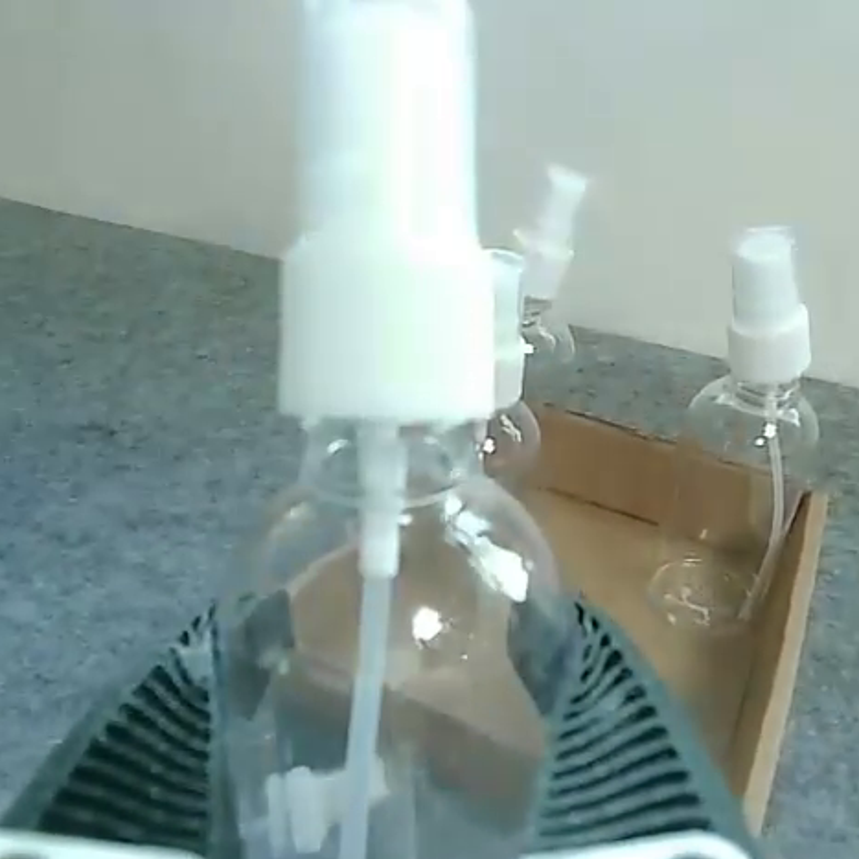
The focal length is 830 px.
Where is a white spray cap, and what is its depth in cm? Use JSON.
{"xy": [769, 317], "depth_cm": 23.3}
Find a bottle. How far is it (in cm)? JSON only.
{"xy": [753, 422], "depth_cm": 25.5}
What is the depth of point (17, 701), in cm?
27.3
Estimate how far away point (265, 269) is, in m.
0.527
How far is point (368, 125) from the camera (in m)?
0.087
